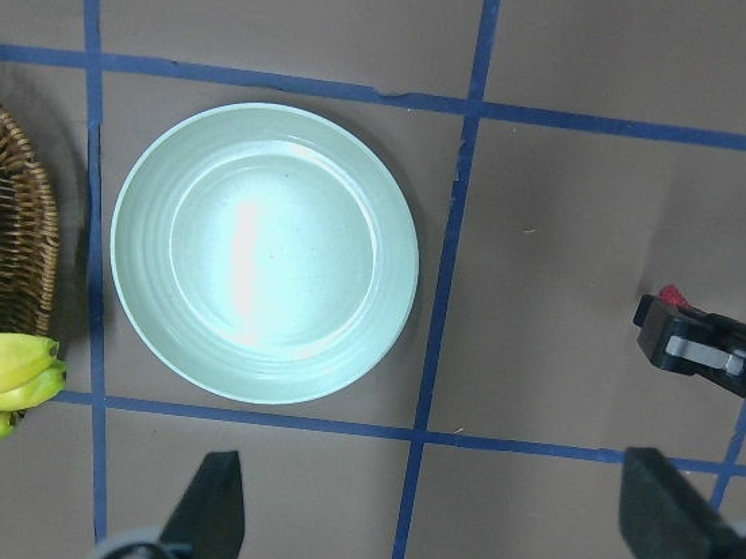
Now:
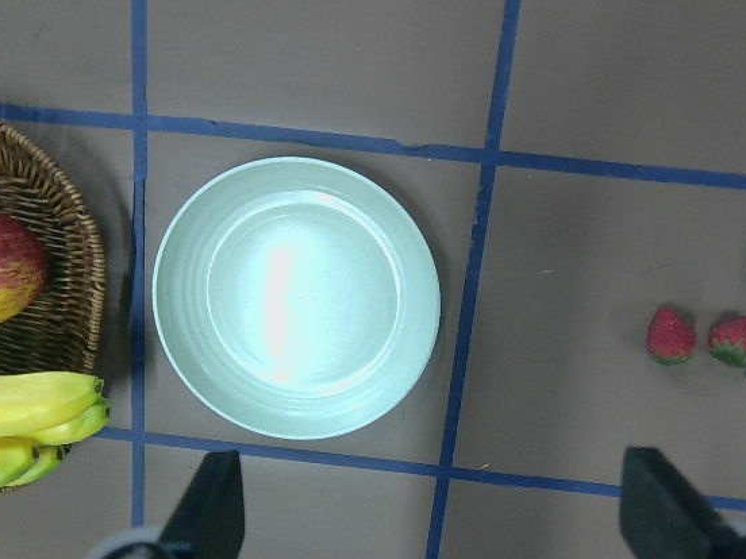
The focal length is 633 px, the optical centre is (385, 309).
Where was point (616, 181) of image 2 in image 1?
[603, 138]
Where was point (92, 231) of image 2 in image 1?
[42, 181]
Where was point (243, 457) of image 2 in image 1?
[209, 422]
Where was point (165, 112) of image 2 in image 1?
[122, 50]
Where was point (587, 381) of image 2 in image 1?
[565, 345]
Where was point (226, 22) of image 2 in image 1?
out of view
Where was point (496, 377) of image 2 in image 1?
[474, 340]
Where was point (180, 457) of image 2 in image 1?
[144, 421]
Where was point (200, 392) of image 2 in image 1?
[164, 354]
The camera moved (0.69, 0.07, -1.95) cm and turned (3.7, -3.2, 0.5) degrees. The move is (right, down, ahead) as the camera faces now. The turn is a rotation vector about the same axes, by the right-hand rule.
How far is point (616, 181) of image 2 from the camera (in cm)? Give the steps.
In image 1: (603, 138)
Lens distortion: small
Without the rotation = (603, 138) rotated by (-3.7, 3.2, -0.5) degrees = (638, 176)
Parallax in x = 638 - 616 = 22 px
Pixels from centre = 638 - 385 = 253 px
Depth = (focal length * move right - pixels from centre * move ahead) / parallax = (633 * 0.69 - 253 * (-1.95)) / 22 = (436.77 - (-493.35)) / 22 = 930.12 / 22 = 42.3 cm
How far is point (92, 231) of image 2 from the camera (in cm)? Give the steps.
In image 1: (42, 181)
Lens distortion: small
Without the rotation = (42, 181) rotated by (-3.7, 3.2, -0.5) degrees = (89, 229)
Parallax in x = 89 - 92 = -3 px, too small to triangulate
Depth ~ 41.1 cm
